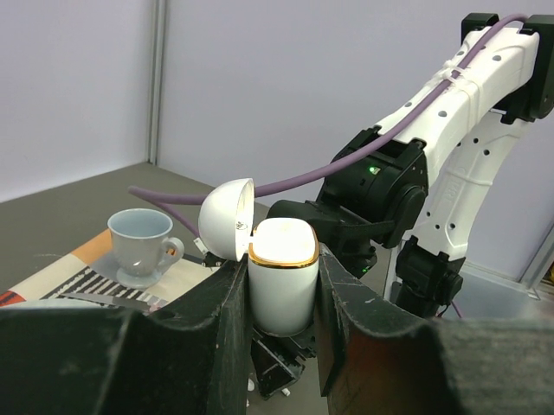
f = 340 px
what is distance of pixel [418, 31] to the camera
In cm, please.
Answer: Pixel [418, 31] sits about 67.6 cm away.
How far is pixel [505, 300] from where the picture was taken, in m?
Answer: About 0.676 m from the camera.
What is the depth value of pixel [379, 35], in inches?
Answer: The depth is 27.7 in.
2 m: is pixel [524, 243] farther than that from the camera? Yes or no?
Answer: No.
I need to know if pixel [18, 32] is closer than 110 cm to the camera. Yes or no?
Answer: Yes.
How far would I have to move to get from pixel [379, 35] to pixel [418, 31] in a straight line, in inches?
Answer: Around 3.0 in, point to point.
